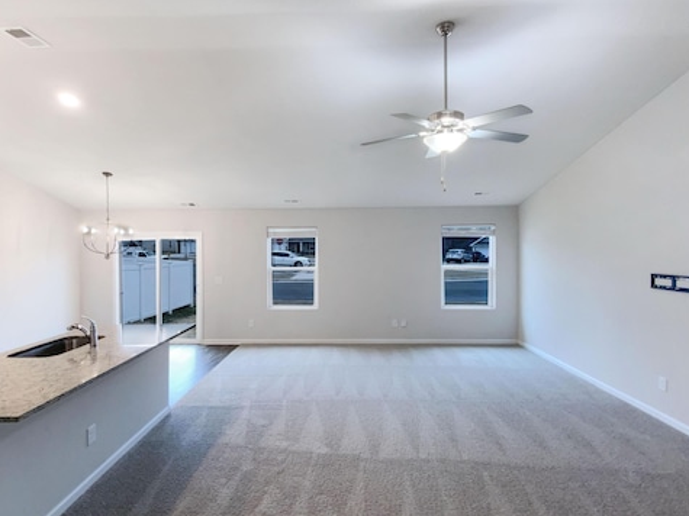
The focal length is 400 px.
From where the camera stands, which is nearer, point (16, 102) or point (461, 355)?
point (16, 102)

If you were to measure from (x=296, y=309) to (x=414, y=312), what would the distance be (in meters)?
2.02

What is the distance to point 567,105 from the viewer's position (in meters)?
3.89

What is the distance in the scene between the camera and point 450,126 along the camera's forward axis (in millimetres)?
2629

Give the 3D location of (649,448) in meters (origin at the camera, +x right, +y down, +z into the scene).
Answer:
(2.30, 1.45, 3.13)

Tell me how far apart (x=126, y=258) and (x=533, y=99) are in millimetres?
6890

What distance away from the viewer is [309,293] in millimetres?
7719

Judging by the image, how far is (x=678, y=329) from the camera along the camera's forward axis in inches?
140

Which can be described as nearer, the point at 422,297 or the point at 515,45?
the point at 515,45

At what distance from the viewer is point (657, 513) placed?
2312 mm

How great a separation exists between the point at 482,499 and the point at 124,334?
3141mm

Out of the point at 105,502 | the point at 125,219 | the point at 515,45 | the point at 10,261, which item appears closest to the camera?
the point at 105,502

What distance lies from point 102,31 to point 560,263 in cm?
551

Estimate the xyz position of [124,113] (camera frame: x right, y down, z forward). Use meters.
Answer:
(-2.10, -1.36, 3.78)

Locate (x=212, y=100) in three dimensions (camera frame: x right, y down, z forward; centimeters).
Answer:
(-121, -142, 365)

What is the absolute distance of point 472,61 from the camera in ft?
10.6

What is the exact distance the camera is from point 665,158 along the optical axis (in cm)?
369

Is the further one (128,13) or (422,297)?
(422,297)

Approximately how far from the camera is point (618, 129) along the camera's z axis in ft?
14.0

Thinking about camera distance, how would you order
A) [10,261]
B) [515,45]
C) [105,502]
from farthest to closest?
[10,261]
[515,45]
[105,502]

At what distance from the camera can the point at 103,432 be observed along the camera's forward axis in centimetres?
262

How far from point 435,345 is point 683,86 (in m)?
4.54

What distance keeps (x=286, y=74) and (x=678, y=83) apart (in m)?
3.22
